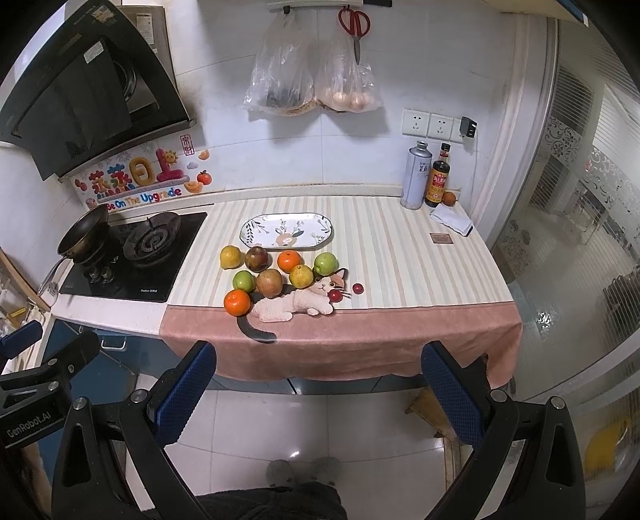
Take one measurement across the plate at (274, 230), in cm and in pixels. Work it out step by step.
Real size ≈ 28.1 cm
Edge pixels: (240, 232), (332, 230)
Apparent size = √((332 − 240)² + (232 − 230)²) = 92 px
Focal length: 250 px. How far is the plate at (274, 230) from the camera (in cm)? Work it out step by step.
Depth = focal length × real size ÷ apparent size = 250 × 28.1 ÷ 92 = 76.4 cm
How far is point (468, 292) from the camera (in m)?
0.59
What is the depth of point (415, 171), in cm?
71.5
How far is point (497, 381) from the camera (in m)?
0.64
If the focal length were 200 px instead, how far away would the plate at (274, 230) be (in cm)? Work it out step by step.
Depth = focal length × real size ÷ apparent size = 200 × 28.1 ÷ 92 = 61.1 cm
